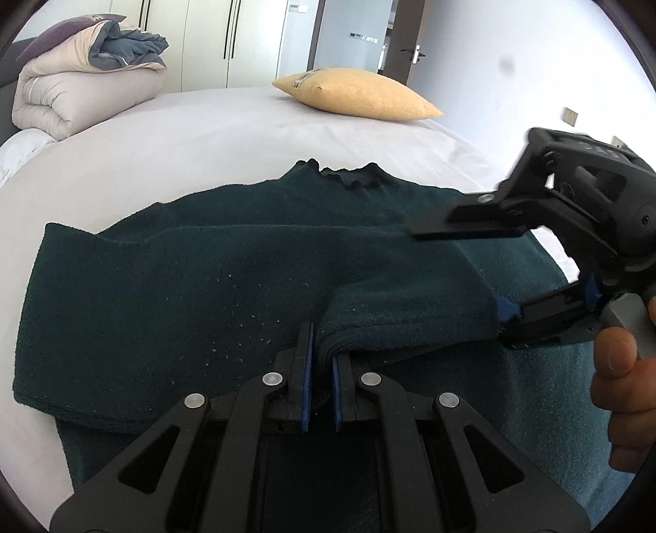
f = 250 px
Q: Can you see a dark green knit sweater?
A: Yes.
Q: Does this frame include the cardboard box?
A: No.
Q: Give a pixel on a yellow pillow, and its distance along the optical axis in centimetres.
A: (x=356, y=96), 50 centimeters
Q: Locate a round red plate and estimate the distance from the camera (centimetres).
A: No round red plate in this image.
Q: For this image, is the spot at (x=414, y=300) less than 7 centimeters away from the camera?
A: No.
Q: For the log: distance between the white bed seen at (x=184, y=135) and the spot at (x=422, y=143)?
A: 49 centimeters.
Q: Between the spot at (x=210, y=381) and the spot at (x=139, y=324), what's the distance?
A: 5 centimeters.
